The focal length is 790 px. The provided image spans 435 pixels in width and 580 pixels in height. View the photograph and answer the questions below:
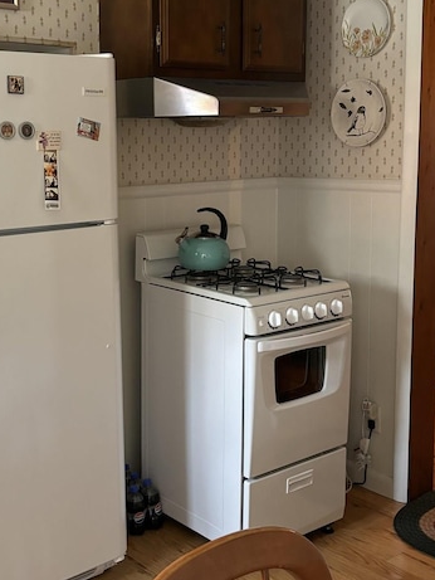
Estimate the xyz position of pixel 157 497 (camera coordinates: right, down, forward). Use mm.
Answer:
(-233, 798, 3093)

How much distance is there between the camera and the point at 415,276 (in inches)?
125

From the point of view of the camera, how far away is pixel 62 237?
236 cm

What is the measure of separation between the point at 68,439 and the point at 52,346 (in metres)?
0.31

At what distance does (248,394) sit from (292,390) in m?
0.28

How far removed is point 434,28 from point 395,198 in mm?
656

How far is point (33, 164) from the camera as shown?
2250 millimetres

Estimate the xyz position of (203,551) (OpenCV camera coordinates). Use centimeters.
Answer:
(-2, 36, 111)

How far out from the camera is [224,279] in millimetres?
3029

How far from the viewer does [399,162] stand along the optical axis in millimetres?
3161

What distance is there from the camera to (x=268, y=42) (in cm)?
305

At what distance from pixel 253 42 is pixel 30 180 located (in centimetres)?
118

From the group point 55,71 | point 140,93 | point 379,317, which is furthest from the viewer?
point 379,317

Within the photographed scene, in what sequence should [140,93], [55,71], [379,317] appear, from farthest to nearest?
[379,317], [140,93], [55,71]

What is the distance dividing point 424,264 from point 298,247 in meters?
0.63

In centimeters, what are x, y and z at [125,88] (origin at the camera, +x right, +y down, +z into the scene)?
(-34, -73, 284)

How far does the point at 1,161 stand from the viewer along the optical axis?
7.14 ft

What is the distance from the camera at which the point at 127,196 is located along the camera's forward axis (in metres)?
3.10

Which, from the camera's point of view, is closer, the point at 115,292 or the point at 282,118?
the point at 115,292

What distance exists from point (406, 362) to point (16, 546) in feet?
5.45

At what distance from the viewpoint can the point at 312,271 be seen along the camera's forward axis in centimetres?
322

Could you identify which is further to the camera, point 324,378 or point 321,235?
point 321,235

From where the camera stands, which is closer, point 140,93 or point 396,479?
point 140,93
